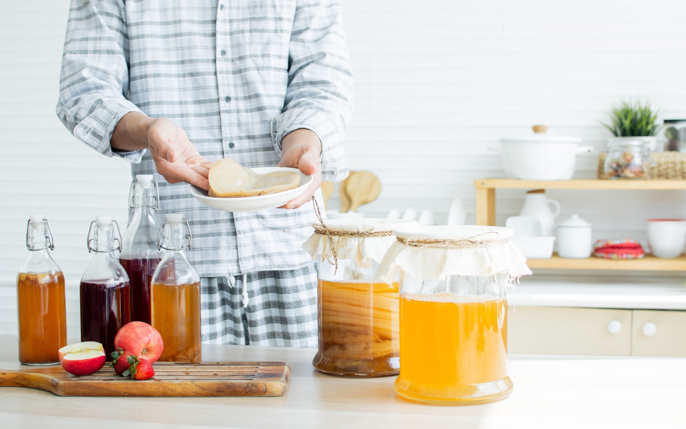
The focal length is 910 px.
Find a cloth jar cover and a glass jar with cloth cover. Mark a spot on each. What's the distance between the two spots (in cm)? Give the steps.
Cloth jar cover: at (452, 253), depth ≈ 129.7 cm
Glass jar with cloth cover: at (453, 311), depth ≈ 133.7 cm
Gap across the image ≈ 8.7 cm
Depth gap = 133.7 - 129.7 = 4.0 cm
Total distance = sqrt(gap across the image^2 + depth gap^2) = sqrt(8.7^2 + 4.0^2) = 9.6 cm
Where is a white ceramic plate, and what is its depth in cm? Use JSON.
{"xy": [258, 198], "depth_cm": 154.5}
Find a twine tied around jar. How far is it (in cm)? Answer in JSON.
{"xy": [456, 243], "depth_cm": 129.8}
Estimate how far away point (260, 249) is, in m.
2.036
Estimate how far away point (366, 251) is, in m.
1.448
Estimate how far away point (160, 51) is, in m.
2.044
